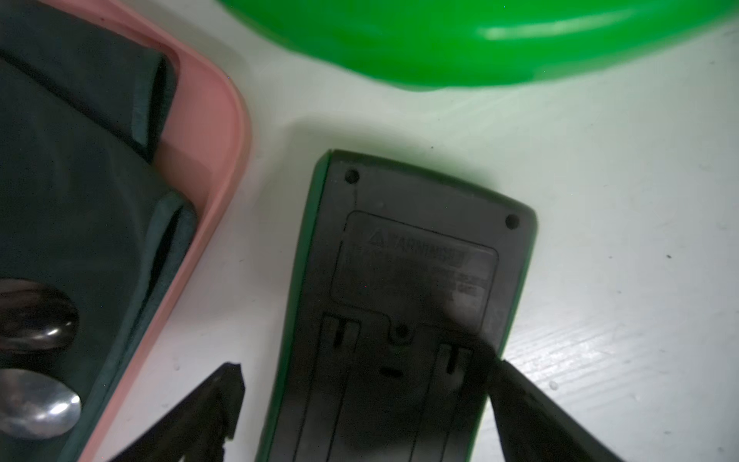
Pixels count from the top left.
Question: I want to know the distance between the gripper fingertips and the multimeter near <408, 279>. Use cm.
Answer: 3.7 centimetres.

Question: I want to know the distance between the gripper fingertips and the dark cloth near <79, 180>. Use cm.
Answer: 16.1 centimetres.

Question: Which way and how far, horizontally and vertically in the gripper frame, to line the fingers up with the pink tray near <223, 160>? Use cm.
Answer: Left 7.1 centimetres, up 5.7 centimetres.

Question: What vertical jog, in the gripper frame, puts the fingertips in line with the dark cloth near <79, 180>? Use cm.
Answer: Up 4.9 centimetres.

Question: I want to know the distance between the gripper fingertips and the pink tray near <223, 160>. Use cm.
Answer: 11.3 centimetres.

